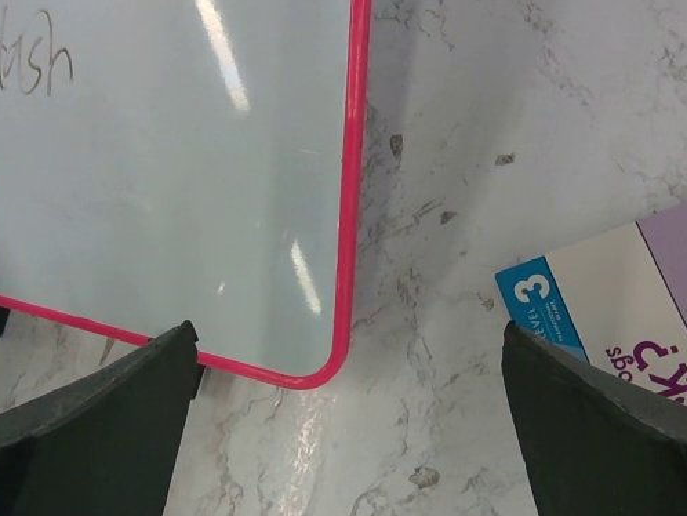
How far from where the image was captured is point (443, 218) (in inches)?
10.47

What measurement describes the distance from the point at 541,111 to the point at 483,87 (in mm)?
33

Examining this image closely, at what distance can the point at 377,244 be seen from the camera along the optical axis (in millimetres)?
273

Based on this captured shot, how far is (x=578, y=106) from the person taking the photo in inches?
10.26

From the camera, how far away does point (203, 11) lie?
20.0 cm

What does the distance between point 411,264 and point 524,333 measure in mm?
132

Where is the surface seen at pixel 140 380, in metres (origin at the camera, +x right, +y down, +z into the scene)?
(-0.043, 0.026, 0.115)

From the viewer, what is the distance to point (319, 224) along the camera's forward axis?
0.20 meters

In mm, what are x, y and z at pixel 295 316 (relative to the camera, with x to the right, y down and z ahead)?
(-19, 24, 220)

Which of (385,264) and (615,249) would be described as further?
(385,264)

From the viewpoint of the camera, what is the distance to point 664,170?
24.1 cm

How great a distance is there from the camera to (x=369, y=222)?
0.910 ft

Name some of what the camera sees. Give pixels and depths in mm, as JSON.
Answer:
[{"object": "whiteboard", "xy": [123, 181], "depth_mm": 237}]

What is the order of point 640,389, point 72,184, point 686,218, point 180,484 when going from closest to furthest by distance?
point 640,389
point 686,218
point 72,184
point 180,484

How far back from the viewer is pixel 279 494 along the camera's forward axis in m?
0.25

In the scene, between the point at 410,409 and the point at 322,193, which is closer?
the point at 322,193

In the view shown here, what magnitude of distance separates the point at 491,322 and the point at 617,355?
5.4 centimetres

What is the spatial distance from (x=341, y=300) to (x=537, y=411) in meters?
0.10
